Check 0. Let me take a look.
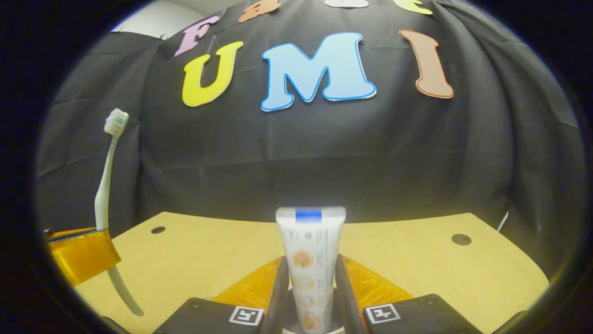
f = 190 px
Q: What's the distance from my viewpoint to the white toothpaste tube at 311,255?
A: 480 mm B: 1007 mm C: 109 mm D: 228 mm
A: C
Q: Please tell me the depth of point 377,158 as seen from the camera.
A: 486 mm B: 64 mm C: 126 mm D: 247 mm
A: A
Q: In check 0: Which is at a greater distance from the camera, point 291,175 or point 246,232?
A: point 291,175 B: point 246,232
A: A
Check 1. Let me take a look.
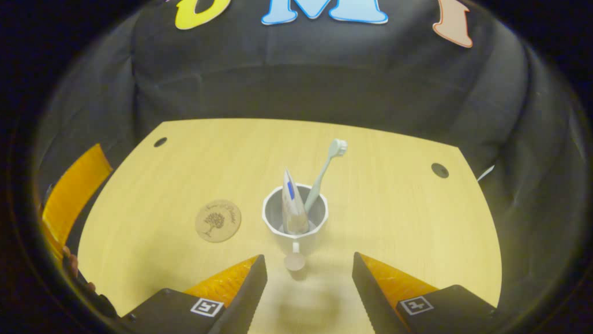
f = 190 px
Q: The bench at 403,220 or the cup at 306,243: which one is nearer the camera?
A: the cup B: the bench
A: A
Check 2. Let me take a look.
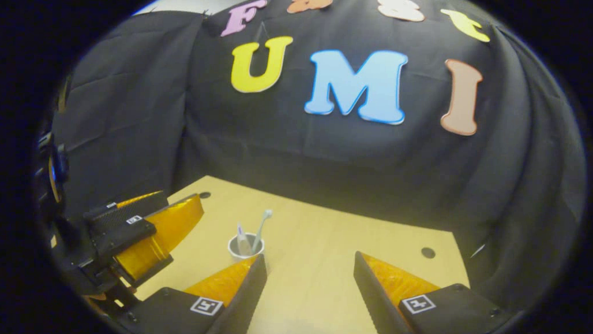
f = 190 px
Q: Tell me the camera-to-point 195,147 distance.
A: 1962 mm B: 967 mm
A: B
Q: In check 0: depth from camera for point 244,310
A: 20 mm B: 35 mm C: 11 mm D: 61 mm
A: D
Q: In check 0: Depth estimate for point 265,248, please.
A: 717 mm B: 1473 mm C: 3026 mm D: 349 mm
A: D
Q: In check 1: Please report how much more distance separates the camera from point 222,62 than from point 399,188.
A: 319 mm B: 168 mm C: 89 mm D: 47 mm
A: B
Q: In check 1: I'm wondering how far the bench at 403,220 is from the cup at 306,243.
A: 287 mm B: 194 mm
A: B
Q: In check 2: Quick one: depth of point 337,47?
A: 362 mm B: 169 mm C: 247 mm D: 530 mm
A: D
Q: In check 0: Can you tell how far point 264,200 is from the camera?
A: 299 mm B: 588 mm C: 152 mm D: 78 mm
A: B
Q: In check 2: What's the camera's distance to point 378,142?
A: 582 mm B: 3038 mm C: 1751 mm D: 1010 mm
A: A
